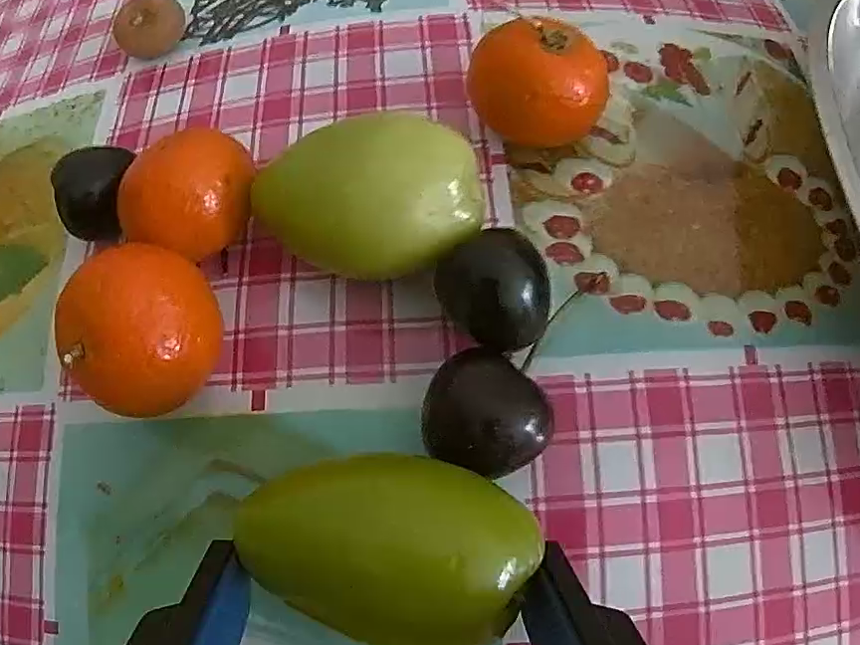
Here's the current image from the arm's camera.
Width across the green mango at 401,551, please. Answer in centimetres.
3.5

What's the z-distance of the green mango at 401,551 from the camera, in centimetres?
9.7

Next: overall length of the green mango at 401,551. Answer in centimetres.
4.8

